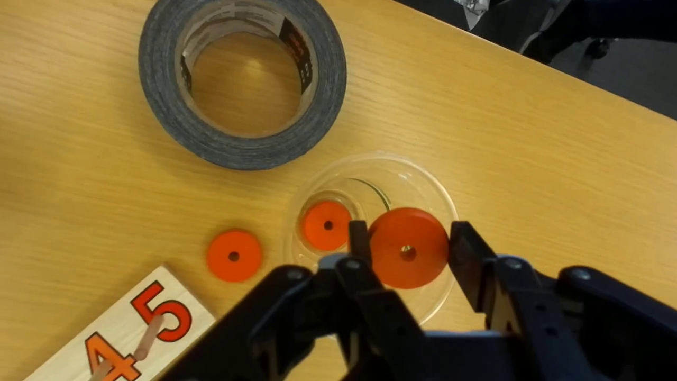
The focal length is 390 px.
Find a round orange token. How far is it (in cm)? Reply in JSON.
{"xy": [234, 252], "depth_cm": 27.3}
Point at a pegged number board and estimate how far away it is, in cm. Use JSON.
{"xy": [107, 342], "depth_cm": 25.1}
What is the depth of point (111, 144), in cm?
25.8
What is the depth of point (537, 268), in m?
0.341
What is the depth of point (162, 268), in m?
0.258
